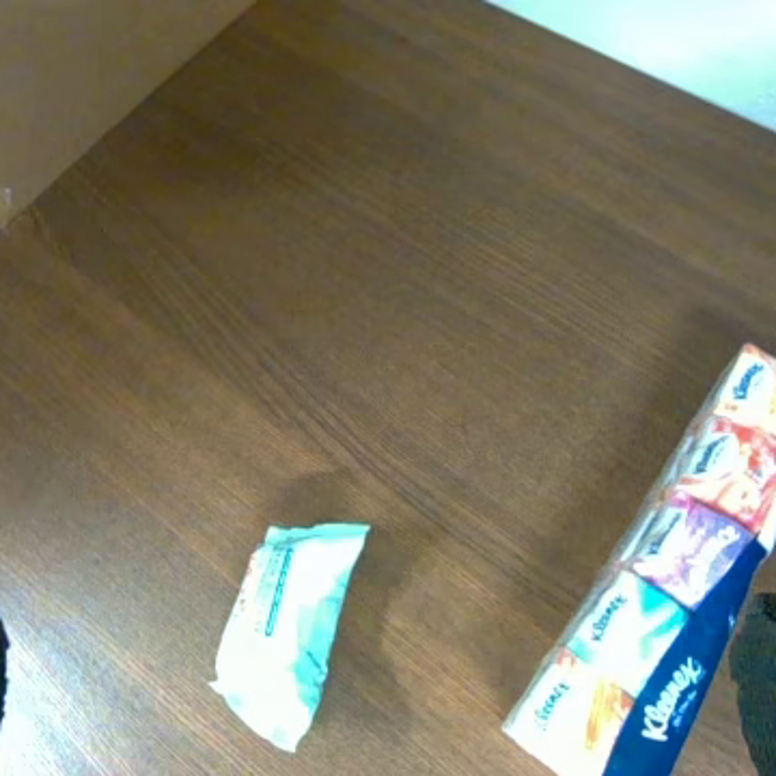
the small wipes packet located at column 281, row 626 longest dimension ... 4.4 inches.
the small wipes packet located at column 281, row 626 z distance from camera ... 15.2 inches.
width (the small wipes packet located at column 281, row 626) ... 2.3 inches.
